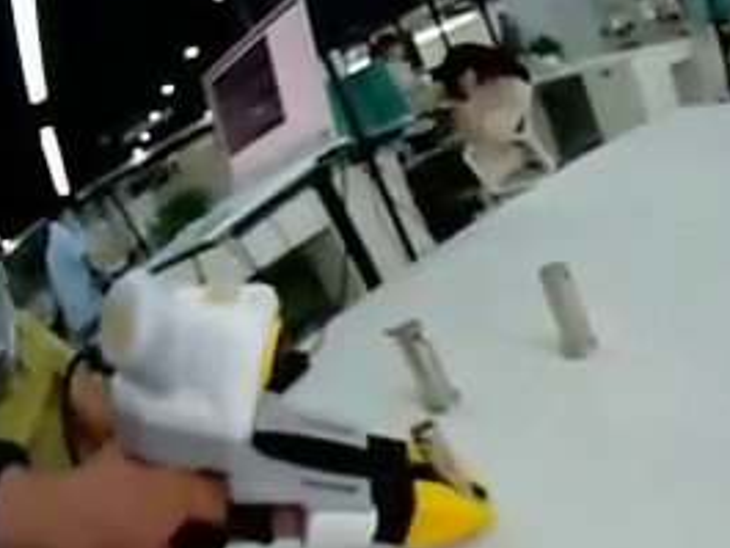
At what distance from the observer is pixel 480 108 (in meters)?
2.33

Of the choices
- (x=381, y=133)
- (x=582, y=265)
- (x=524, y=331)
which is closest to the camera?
(x=524, y=331)

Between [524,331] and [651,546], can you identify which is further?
[524,331]

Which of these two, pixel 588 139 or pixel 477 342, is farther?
pixel 588 139

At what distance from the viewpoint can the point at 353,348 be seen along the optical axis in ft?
1.92

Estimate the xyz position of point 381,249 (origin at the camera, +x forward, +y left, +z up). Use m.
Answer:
(2.306, -0.063, 0.098)

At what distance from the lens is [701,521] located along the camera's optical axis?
0.20 m

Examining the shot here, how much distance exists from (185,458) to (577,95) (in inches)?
151.35

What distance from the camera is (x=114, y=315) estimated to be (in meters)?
0.21

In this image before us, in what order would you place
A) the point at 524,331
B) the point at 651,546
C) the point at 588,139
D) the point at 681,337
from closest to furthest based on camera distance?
the point at 651,546, the point at 681,337, the point at 524,331, the point at 588,139

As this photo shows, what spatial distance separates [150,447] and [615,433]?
23.5cm

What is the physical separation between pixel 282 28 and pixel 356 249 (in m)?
0.43

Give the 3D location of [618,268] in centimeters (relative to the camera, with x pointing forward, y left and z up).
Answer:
(47.4, -21.7, 1.0)

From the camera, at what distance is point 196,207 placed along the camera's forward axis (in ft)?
11.55

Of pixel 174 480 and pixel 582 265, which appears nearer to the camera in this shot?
pixel 174 480

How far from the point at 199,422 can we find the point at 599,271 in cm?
38.3

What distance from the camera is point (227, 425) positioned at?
223 millimetres

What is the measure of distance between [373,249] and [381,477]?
2.04 meters

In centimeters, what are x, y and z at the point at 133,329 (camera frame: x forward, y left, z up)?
(21.0, 8.9, -1.6)

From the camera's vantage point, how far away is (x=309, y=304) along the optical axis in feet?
9.18

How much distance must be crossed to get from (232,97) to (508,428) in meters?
0.84

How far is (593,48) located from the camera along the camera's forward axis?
4.80 m

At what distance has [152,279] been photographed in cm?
22.6
